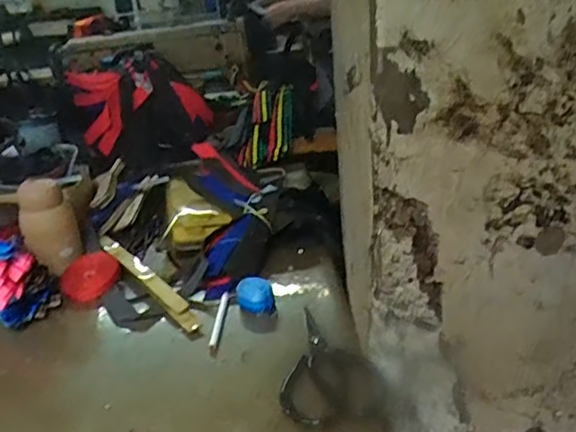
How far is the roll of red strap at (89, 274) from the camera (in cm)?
79.2
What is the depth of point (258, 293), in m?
0.693
